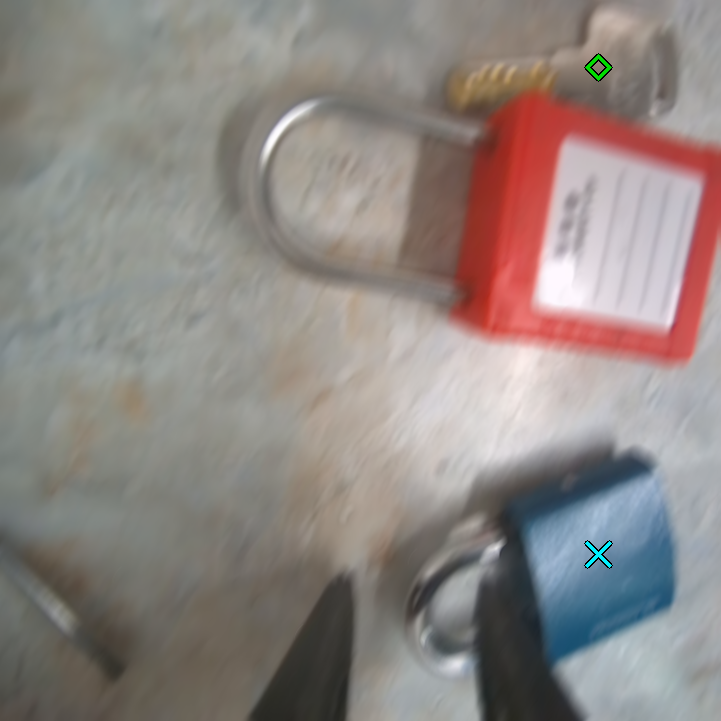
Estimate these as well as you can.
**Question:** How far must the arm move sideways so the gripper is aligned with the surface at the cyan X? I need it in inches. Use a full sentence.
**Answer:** Compared with the fingertips, the surface at the cyan X sits off to the side by 1.6 inches right.

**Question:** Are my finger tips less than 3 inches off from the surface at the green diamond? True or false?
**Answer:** false

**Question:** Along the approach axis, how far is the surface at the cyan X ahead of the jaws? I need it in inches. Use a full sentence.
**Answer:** The gripper's remaining advance to be level with the surface at the cyan X is 0.3 inches.

